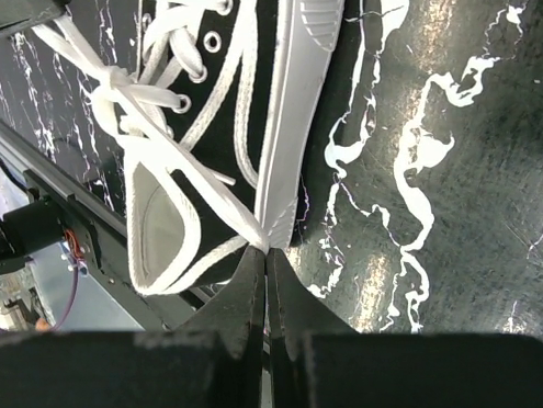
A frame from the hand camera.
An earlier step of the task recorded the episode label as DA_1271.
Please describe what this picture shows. Dark gripper jaws hold a white lace of a black and white shoe resting on a dark surface marked with irregular white streaks.
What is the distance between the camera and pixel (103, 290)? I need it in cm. 59.4
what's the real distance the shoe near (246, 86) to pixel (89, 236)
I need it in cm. 42.3
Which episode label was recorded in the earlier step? DA_1271
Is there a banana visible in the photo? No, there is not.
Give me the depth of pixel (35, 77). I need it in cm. 47.4
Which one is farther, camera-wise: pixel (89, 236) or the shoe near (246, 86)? pixel (89, 236)
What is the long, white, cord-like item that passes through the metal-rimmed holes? A shoelace.
